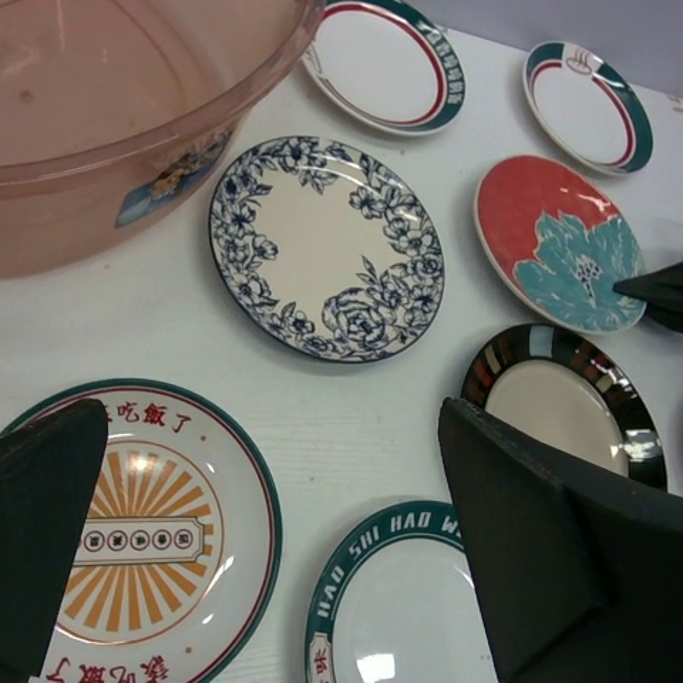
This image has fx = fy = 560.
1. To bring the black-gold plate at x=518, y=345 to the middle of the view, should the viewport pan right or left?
right
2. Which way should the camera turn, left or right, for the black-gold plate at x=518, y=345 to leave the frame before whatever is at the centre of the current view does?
left
